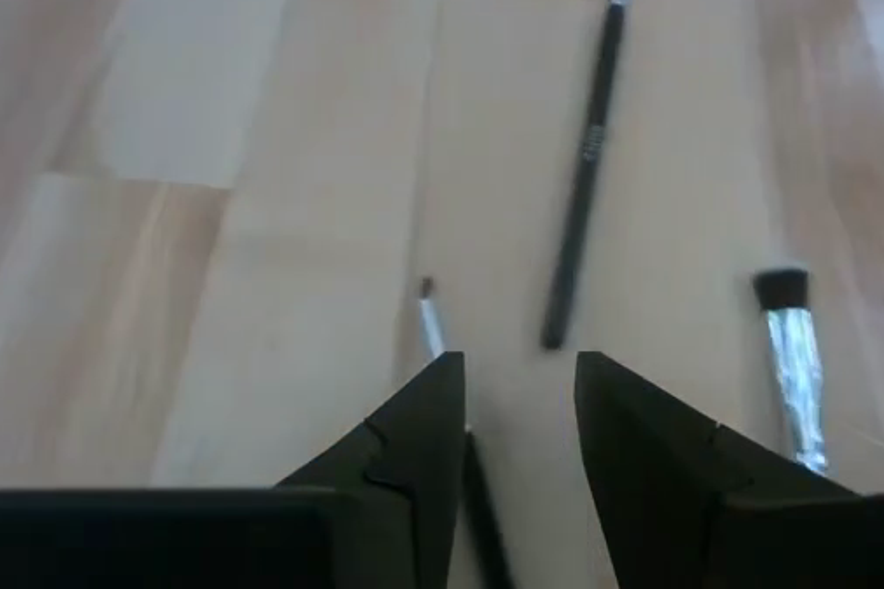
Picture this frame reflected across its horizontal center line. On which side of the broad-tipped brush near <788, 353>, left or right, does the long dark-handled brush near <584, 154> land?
Left.
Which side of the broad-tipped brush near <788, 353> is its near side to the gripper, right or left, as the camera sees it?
Left.
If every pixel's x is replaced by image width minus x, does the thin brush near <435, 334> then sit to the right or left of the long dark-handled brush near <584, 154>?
Right.
